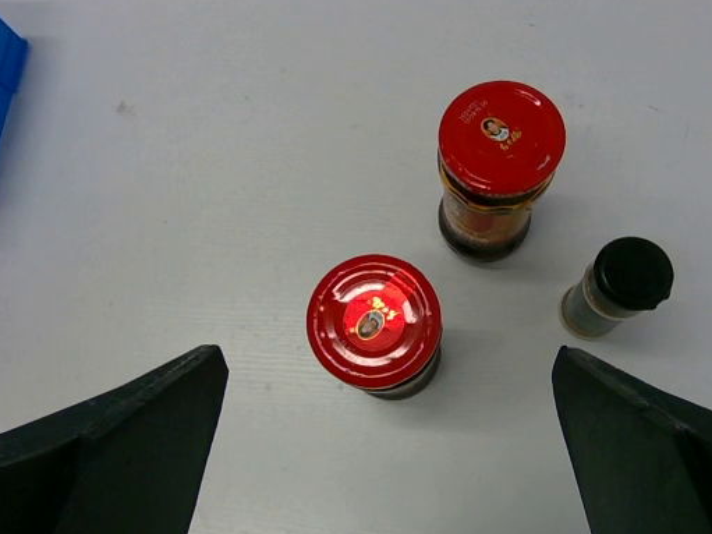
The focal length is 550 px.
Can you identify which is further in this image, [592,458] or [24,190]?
[24,190]

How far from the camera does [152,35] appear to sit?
49.9cm

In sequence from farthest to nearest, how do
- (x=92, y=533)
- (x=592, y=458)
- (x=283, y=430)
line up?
(x=283, y=430) > (x=592, y=458) > (x=92, y=533)

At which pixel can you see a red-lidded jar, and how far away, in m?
(374, 319), 0.263 m

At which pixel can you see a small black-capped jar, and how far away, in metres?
(620, 285), 0.280 metres

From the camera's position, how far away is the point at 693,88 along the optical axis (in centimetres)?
41.4

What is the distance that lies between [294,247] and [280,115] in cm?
11.6

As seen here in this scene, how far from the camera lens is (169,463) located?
0.375ft

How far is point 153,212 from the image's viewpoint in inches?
17.61

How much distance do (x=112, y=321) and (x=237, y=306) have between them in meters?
0.099

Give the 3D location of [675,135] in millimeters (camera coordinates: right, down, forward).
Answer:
(243, -100, 405)

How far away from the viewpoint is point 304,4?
1.593 ft

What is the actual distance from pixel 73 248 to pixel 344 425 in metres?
0.260

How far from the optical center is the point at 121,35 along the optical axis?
1.651 feet

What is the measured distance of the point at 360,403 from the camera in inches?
15.03

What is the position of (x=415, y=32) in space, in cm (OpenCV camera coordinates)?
(5.1, -19.6, 46.2)

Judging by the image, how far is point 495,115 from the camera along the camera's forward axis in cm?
28.4

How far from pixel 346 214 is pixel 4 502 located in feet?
1.194

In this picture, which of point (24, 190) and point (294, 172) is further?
point (24, 190)
